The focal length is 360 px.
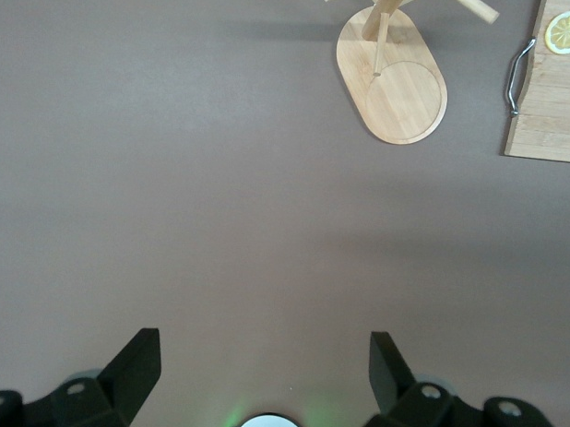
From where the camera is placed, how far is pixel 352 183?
2.000ft

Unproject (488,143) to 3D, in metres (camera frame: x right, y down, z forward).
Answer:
(0.335, -0.116, 0.583)

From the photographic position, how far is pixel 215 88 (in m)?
0.588

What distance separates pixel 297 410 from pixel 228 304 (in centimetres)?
26.6

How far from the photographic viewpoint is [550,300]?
0.636 m

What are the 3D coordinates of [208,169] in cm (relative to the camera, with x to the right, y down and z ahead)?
(-13.1, -7.6, 61.8)

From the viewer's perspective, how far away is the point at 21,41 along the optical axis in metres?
0.588

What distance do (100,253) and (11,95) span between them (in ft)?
1.002

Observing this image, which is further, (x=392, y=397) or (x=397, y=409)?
(x=392, y=397)

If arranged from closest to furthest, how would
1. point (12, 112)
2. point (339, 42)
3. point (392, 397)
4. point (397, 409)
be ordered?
point (397, 409) < point (392, 397) < point (339, 42) < point (12, 112)

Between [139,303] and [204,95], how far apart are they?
405 millimetres

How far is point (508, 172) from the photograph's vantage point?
59.1 centimetres

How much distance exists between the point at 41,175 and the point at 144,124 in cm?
21.5

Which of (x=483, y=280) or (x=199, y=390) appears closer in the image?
(x=483, y=280)

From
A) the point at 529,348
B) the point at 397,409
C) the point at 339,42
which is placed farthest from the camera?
the point at 529,348

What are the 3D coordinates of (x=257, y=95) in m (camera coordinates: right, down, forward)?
(-0.045, -0.193, 0.587)

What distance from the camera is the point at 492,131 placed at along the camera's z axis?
57.9 cm

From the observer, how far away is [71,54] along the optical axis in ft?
1.930

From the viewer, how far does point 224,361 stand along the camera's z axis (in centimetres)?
69.8

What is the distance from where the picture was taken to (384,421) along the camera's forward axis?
0.085 meters

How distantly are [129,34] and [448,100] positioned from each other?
52.6cm

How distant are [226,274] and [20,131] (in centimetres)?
43.6

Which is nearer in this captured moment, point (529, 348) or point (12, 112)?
point (12, 112)
